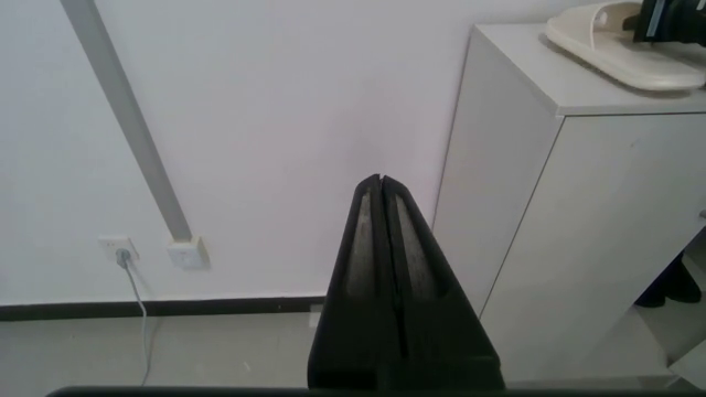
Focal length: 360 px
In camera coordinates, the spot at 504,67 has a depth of 38 centimeters.
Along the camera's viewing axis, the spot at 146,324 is 84 centimeters out.
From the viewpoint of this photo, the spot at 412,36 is 50 centimeters away.
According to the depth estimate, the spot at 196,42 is 49 centimeters from the camera.
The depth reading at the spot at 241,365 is 79 centimeters.
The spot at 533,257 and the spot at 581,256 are 6 centimeters apart.
